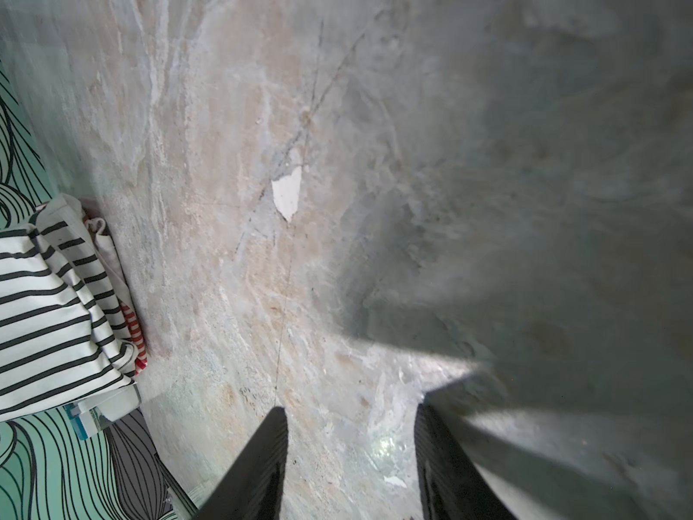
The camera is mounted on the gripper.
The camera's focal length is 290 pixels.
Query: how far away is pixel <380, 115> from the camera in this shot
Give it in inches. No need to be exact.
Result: 3 in
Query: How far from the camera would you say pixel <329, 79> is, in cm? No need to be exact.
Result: 8 cm
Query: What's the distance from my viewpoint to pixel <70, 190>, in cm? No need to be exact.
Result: 37 cm
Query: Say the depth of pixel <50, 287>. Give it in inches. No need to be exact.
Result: 11 in
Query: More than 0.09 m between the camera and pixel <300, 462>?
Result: yes
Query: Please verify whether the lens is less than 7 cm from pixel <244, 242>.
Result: no
